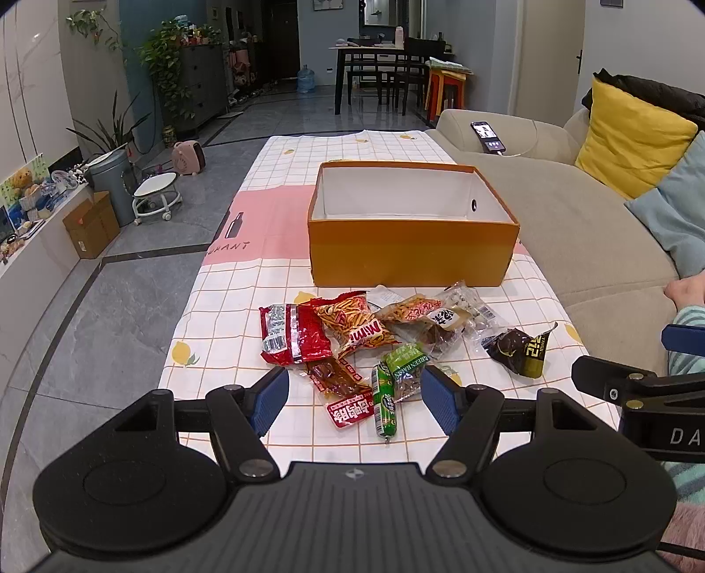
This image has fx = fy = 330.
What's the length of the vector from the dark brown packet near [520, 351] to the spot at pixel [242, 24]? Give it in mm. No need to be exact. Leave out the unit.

6245

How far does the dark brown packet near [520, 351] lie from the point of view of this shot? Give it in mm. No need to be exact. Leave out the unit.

354

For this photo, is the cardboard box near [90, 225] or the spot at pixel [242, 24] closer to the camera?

cardboard box near [90, 225]

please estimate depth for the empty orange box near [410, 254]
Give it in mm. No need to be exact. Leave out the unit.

442

